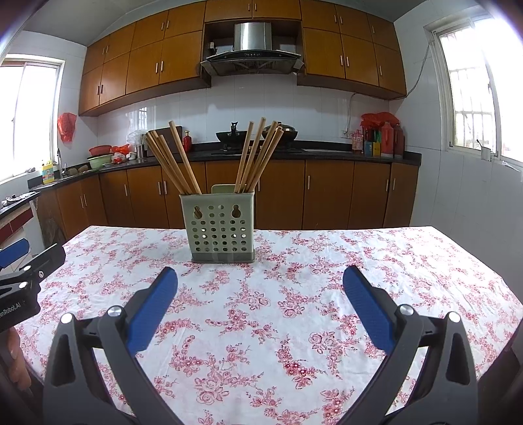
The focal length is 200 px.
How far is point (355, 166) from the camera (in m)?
1.451
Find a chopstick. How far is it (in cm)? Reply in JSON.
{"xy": [238, 180], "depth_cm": 31.7}
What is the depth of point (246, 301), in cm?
28.5
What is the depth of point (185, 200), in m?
0.331
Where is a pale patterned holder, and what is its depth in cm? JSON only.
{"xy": [218, 219], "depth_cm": 34.9}
